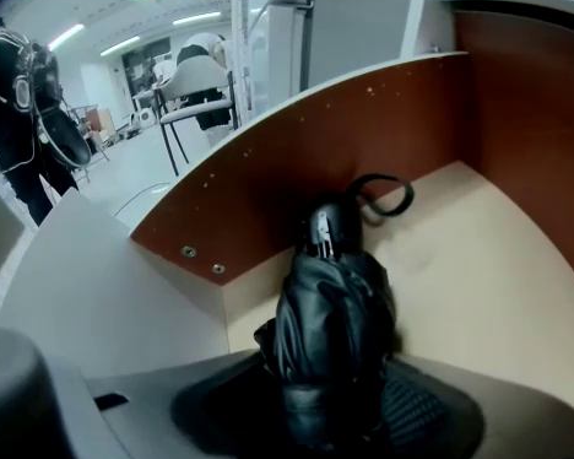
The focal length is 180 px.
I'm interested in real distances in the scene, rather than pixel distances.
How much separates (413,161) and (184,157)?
198.9cm

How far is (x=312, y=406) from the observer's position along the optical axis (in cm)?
6.1

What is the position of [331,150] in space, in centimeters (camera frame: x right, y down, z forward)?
(2.5, -4.7, 10.5)

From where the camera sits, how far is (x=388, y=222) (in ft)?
0.394

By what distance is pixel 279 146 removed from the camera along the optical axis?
3.93 inches

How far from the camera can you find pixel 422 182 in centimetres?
12.3

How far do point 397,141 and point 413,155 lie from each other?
0.020 meters

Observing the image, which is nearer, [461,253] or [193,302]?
[461,253]

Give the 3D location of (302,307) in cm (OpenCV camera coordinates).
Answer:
(0.6, 3.6, 8.2)

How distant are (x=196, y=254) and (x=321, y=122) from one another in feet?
0.412

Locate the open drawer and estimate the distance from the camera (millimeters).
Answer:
(301, 177), 114 millimeters

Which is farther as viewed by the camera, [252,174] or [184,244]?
[184,244]

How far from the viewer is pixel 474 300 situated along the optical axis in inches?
2.66

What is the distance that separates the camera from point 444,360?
61mm

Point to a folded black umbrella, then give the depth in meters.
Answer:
(332, 311), 0.075 meters

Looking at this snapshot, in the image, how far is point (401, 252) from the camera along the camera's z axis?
0.105 metres

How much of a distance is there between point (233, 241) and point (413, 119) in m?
0.150

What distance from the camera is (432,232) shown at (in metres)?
0.101

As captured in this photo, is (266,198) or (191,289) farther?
(191,289)
